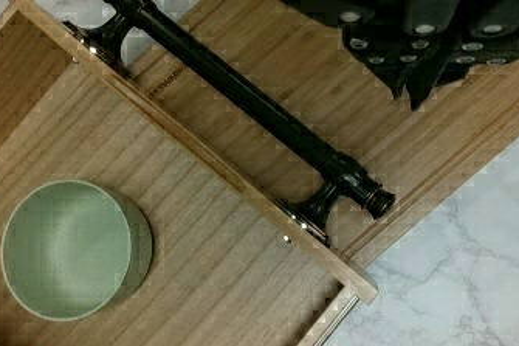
estimated depth of the green bowl: 17 inches
the green bowl width estimate: 5 inches
